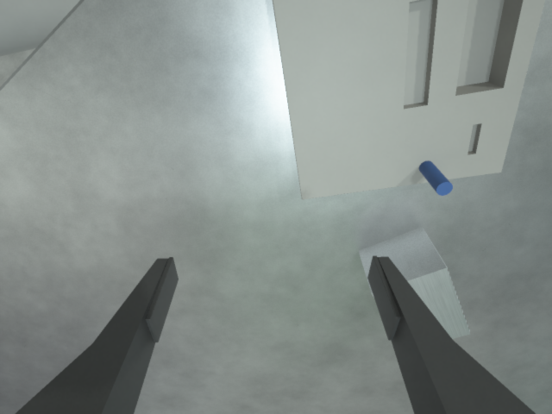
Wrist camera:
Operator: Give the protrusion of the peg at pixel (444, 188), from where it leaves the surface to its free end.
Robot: 1 inch
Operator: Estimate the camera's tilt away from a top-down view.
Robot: 34°
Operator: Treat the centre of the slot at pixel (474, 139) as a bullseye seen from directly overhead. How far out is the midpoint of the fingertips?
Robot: 5 inches
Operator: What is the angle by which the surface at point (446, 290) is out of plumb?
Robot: 90°
